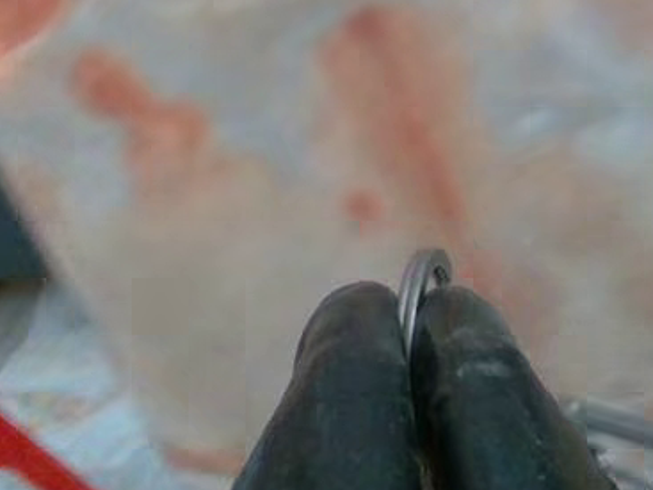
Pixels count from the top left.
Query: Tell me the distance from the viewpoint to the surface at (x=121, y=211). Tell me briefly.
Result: 8.9 in.
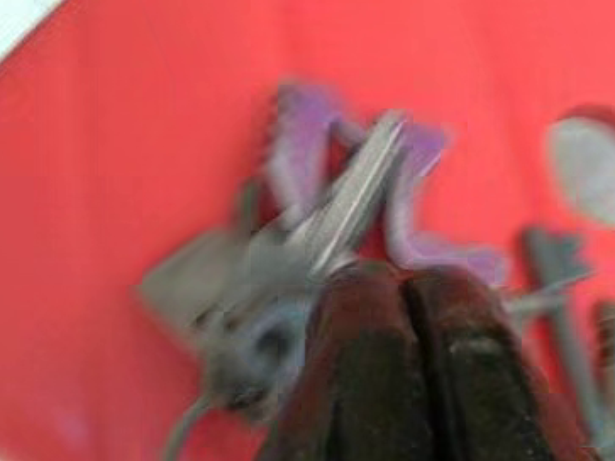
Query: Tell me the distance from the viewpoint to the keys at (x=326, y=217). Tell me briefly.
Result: 5.5 in.
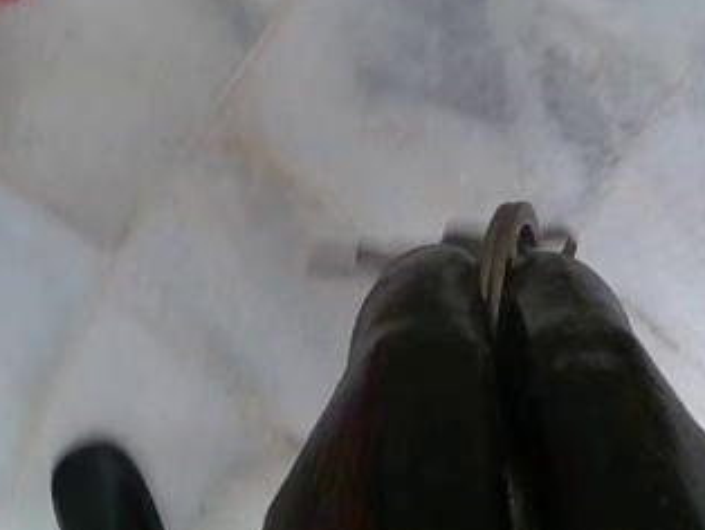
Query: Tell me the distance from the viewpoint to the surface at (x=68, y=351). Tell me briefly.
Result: 27.3 in.
